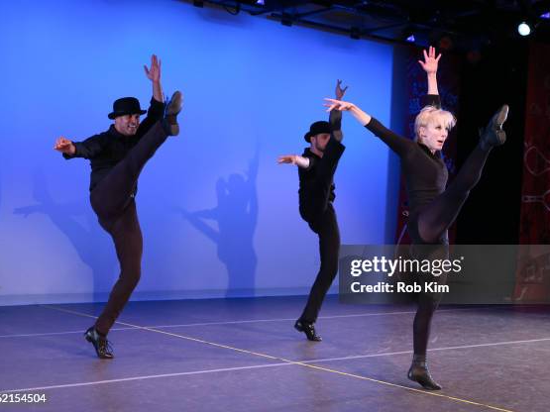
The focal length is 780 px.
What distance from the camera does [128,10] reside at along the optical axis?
7.31 meters

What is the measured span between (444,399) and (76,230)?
171 inches

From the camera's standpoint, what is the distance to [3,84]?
6641 mm

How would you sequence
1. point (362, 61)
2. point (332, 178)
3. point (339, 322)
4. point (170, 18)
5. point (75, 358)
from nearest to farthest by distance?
point (75, 358)
point (332, 178)
point (339, 322)
point (170, 18)
point (362, 61)

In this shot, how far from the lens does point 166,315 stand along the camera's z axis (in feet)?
21.0

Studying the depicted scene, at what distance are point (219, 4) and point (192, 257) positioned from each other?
2545 millimetres

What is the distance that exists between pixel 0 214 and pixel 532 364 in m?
4.46

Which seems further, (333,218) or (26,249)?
(26,249)

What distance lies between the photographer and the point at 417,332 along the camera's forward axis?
3.84 meters

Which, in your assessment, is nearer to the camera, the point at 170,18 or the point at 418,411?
the point at 418,411

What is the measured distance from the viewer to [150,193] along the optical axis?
294 inches

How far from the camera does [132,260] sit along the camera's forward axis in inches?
174

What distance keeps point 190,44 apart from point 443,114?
427 cm

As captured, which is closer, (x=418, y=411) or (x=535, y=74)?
(x=418, y=411)

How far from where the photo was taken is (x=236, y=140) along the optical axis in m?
8.06

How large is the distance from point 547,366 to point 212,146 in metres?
4.31

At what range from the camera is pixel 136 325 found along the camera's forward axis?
5747 mm

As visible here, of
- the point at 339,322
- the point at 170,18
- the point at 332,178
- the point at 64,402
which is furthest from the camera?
the point at 170,18

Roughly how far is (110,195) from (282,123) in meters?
4.30

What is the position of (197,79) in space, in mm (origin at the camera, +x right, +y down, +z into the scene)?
(-762, -1246, 7744)

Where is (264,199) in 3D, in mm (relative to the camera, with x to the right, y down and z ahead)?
(-115, -68, 8283)

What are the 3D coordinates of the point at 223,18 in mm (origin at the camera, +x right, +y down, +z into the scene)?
(-521, -1900, 7944)

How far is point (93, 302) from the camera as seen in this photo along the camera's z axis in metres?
7.12
